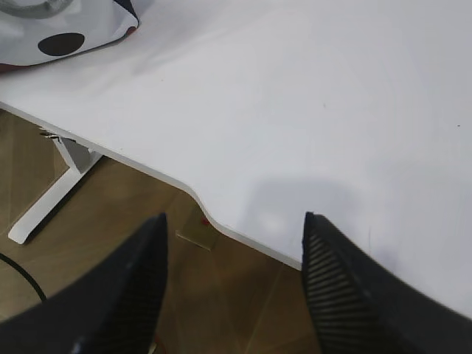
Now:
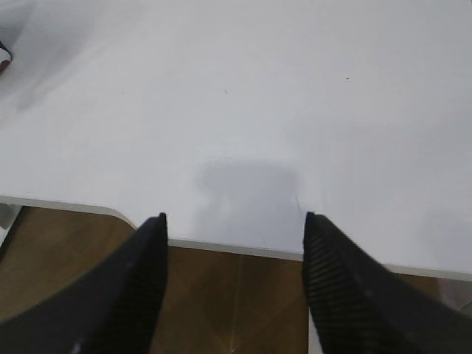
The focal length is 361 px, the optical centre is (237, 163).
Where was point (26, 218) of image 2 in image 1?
[101, 168]
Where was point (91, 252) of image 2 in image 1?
[144, 218]
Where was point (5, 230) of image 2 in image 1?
[80, 174]
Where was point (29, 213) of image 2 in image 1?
[105, 164]
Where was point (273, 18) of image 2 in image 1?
[391, 45]
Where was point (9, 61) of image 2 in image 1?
[135, 28]
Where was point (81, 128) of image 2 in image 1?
[179, 104]
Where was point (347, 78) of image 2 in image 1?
[454, 126]
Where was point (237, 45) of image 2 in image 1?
[345, 63]
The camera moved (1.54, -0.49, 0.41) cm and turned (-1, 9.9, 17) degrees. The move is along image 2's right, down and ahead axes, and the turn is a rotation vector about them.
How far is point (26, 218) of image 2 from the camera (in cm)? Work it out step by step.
In image 1: (101, 168)
Lens distortion: small
Corrected for the turn = (101, 168) rotated by (1, -9.9, -17) degrees = (33, 215)
Disparity in x = 33 - 26 = 7 px, too small to triangulate
Estimated depth: about 133.6 cm
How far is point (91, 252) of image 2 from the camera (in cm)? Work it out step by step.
In image 1: (144, 218)
Lens distortion: small
Corrected for the turn = (144, 218) rotated by (1, -9.9, -17) degrees = (96, 250)
Disparity in x = 96 - 91 = 5 px, too small to triangulate
Estimated depth: about 125.2 cm
